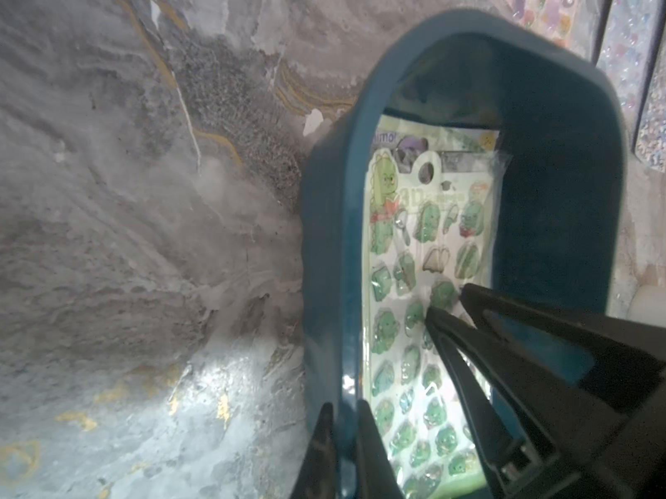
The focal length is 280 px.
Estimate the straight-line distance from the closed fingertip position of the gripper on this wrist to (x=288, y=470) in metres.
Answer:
0.076

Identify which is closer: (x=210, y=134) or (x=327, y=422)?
(x=327, y=422)

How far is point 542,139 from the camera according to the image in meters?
0.142

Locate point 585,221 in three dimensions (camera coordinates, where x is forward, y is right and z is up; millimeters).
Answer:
(135, 127, 13)

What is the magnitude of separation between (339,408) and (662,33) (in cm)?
46.6

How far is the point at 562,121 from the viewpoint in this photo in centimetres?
12.6

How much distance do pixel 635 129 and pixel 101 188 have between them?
0.446 meters

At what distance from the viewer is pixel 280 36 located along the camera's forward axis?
11.5 centimetres

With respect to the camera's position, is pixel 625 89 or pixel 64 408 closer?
pixel 64 408

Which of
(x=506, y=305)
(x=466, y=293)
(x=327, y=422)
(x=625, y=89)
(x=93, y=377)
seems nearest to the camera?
(x=327, y=422)

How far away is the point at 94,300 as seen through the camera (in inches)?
3.89

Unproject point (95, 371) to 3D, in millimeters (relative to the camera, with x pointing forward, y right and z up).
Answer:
(101, -83, -40)

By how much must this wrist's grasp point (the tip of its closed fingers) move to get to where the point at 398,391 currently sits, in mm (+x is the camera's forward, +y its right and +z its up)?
(52, 31, -19)

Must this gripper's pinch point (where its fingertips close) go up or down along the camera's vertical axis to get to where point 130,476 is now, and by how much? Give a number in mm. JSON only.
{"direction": "down", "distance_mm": 30}

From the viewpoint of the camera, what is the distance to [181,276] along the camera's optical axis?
0.360ft

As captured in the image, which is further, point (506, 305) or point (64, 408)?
point (506, 305)

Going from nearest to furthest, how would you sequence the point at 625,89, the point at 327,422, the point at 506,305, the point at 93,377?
the point at 327,422 < the point at 93,377 < the point at 506,305 < the point at 625,89

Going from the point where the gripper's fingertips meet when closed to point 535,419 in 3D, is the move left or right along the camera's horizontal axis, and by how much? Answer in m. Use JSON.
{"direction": "right", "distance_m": 0.062}

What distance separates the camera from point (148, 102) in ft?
0.325

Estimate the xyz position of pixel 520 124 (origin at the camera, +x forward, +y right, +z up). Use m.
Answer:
(0.138, 0.095, 0.059)

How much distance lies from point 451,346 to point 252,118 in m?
0.134

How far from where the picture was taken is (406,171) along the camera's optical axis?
13.4 cm

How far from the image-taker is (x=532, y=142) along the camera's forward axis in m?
0.147

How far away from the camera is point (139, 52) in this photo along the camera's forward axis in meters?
0.096

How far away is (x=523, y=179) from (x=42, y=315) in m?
0.221

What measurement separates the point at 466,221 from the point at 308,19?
0.394ft

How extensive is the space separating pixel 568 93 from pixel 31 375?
0.215m
